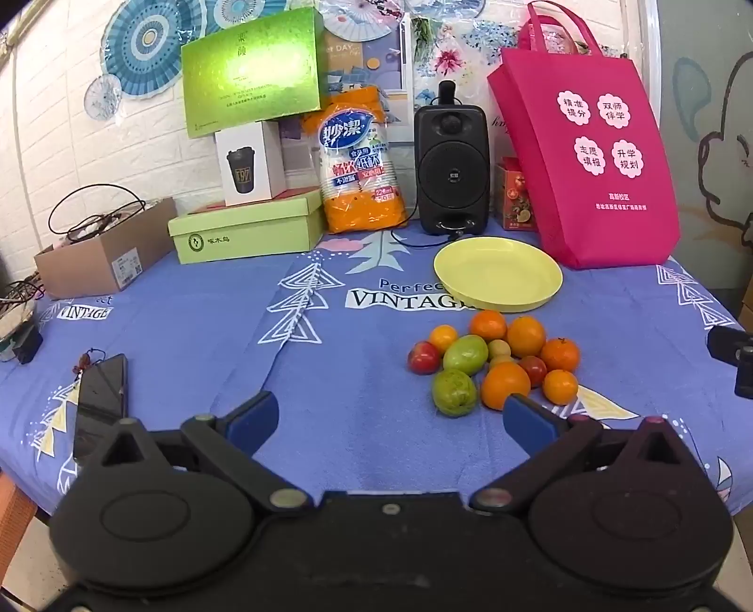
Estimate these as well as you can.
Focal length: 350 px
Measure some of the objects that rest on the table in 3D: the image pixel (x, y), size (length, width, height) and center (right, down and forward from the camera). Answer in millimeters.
orange fruit: [560, 387], [33, 23, 27], [161, 77, 276] mm
green fruit: [454, 393], [35, 33, 28], [66, 77, 288] mm

